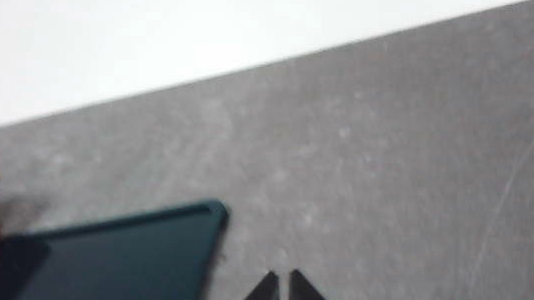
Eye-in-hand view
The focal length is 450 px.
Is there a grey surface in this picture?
Yes, a grey surface fills much of the picture.

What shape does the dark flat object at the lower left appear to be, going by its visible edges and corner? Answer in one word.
Rectangular

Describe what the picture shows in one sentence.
A blurry close view shows a grey, scuffed surface with a dark, flat, tray-like object at the lower left, a white area along the top and two small black tips at the bottom edge.

Exercise: find the lateral displacement from the fingertips to the dark tray at column 84, row 294. Give it in inches. Use signs: + is left.
+6.3

What is the remaining forward travel for the fingers to reach the dark tray at column 84, row 294 in inches?
8.0

wrist view, how much up or down to line the jaws with the dark tray at column 84, row 294 in inches? Count down as positive.
+5.8

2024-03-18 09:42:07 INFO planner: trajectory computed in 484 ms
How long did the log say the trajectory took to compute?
The trajectory took 484 ms to compute.

